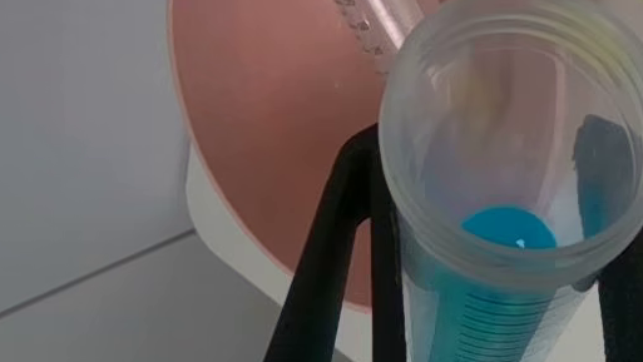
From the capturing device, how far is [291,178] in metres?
0.293

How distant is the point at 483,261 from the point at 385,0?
0.163 m

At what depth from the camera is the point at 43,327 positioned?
41.0 centimetres

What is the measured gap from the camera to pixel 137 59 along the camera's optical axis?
14.48 inches

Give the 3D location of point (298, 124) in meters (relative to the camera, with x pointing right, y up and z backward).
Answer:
(-0.007, 0.021, -0.301)

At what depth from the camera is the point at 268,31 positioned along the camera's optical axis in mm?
294

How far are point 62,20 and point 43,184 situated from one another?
0.076m

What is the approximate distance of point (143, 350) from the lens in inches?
19.09

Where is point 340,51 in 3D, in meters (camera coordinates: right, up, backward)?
(0.008, 0.048, -0.304)

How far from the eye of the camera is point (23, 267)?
0.380 metres

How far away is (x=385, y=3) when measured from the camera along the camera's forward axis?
0.244 metres

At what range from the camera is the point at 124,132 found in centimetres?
38.5

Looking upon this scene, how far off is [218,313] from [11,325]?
0.156 metres

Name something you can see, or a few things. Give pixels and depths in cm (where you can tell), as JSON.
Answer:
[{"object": "bowl", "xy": [236, 59], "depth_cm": 29.1}, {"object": "blue tube", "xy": [509, 236]}]
